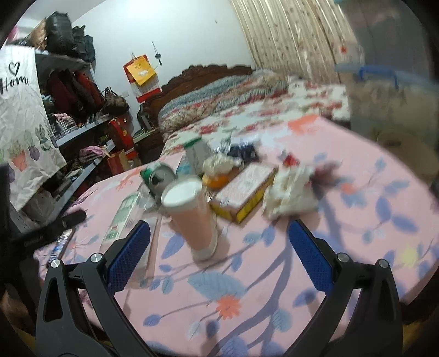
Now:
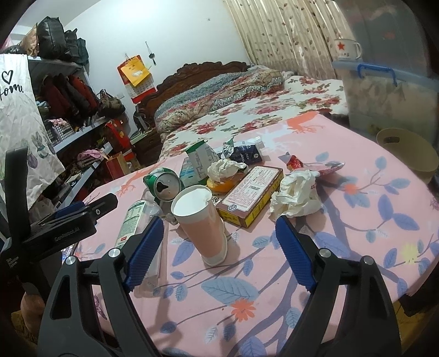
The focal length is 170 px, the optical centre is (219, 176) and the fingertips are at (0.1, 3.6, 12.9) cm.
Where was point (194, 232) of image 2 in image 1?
[184, 224]
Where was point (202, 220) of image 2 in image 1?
[190, 211]
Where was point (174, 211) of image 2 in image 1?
[165, 202]
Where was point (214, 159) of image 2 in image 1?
[210, 155]
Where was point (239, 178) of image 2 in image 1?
[234, 174]
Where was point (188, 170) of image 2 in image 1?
[185, 165]
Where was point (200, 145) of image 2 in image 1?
[198, 141]
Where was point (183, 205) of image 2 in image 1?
[173, 195]
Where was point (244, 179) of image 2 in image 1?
[239, 175]
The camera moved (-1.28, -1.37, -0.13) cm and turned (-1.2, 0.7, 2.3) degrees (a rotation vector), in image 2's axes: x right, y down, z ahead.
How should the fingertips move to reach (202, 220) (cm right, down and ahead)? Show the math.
In image 1: (190, 211)
Lens distortion: small
Corrected for the turn = (190, 211) rotated by (1.2, -0.7, -2.3) degrees = (189, 209)
Parallax in x = 189 - 202 = -13 px
Pixels from centre = 189 - 219 = -30 px
Depth = (focal length * move right - pixels from centre * move ahead) / parallax = (170 * (-1.28) - (-30) * (-0.13)) / (-13) = (-217.6 - 3.9) / (-13) = -221.5 / (-13) = 17.0 cm
Right of the camera: about -1.8 cm
Down from the camera: about 4.6 cm
From the fingertips = (right, down, depth) - fingertips = (-1.8, 4.6, 17.0) - (0.1, 3.6, 12.9) = (-1.9, 1.0, 4.1) cm
Is that point where the fingertips would close? no
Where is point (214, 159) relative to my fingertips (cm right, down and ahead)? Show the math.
In image 1: (210, 155)
Lens distortion: small
Corrected for the turn = (210, 155) rotated by (1.2, -0.7, -2.3) degrees = (207, 152)
Parallax in x = 207 - 214 = -7 px, too small to triangulate
Depth by eye: about 34.8 cm
Right of the camera = (x - centre x) * depth / focal length = (214 - 219) * 34.8 / 170 = -1.0 cm
Down from the camera = (y - centre y) * depth / focal length = (159 - 176) * 34.8 / 170 = -3.5 cm
From the fingertips = (right, down, depth) - fingertips = (-1.0, -3.5, 34.8) - (0.1, 3.6, 12.9) = (-1.1, -7.1, 21.9) cm
Is that point where the fingertips would close? no
